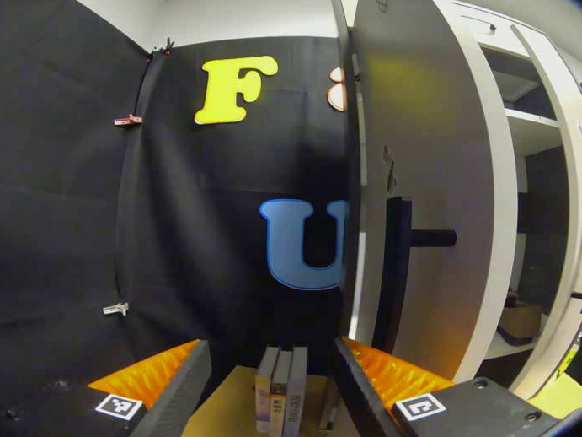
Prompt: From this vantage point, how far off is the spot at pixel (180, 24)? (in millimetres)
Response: 868 millimetres

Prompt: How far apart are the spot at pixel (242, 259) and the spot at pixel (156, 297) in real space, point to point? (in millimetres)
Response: 332 millimetres

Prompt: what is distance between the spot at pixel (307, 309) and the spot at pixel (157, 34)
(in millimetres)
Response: 1490 millimetres

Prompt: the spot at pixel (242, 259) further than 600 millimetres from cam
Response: Yep

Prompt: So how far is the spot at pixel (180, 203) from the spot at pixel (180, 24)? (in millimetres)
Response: 1002 millimetres

